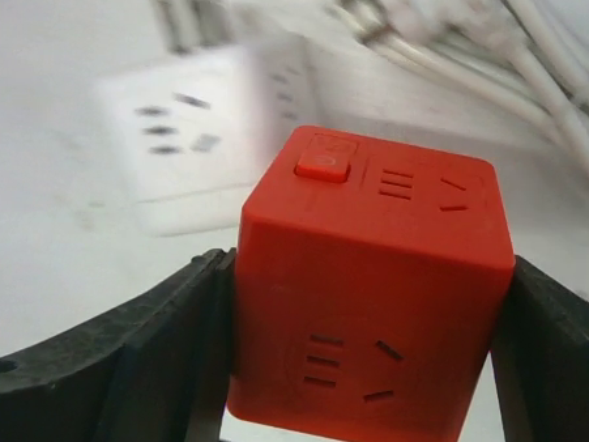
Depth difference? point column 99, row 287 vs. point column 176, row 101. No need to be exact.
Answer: approx. 5 inches
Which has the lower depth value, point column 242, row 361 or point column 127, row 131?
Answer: point column 242, row 361
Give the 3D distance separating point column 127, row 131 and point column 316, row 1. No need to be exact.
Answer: approx. 3 inches
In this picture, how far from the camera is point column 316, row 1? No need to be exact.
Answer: approx. 8 inches
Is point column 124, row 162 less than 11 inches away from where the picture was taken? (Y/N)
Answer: Y
